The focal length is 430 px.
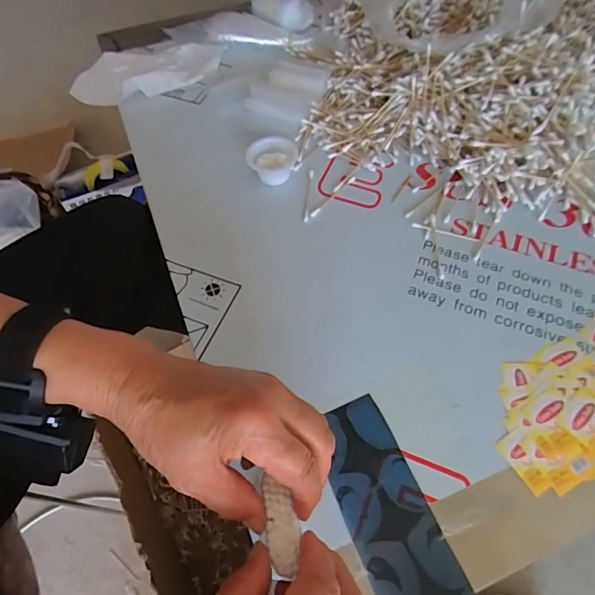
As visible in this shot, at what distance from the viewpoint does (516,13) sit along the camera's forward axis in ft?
1.487

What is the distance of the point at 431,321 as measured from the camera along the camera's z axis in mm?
384

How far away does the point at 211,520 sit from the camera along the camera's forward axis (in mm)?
693

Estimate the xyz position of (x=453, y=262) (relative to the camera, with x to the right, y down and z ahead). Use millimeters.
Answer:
(151, -34, 414)

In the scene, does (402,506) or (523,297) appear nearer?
(402,506)

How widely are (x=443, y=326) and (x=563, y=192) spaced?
208 mm

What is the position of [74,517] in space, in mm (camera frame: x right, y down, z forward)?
(-375, 371, 720)

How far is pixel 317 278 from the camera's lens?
0.419m

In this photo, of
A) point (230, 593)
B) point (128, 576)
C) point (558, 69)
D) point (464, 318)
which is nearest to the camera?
point (230, 593)

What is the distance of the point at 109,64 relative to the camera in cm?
55.2

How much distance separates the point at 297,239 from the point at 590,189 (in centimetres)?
30.3

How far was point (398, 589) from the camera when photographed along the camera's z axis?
28.4 cm

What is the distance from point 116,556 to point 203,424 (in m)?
0.640

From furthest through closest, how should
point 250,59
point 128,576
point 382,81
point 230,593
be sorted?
point 128,576 → point 250,59 → point 382,81 → point 230,593

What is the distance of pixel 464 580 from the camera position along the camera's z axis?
0.940ft

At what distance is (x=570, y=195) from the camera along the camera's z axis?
448mm

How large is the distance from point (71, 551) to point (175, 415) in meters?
0.654

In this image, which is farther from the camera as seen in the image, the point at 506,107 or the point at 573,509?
the point at 506,107

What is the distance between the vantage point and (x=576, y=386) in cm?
34.9

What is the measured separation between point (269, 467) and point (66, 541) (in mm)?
675

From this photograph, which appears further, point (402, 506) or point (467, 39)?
point (467, 39)

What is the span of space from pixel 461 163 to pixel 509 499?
31.5 centimetres

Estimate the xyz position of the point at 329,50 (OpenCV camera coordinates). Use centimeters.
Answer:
(4.4, -34.2, 59.1)
